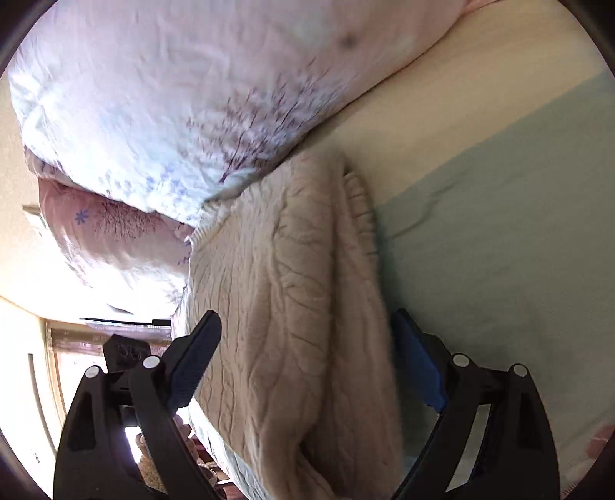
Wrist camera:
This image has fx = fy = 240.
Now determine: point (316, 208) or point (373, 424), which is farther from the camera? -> Point (316, 208)
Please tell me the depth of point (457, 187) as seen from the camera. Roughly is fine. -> 93 millimetres
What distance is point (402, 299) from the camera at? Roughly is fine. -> 117 millimetres
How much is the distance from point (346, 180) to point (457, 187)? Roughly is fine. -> 67 millimetres
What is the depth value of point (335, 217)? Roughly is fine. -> 124 millimetres
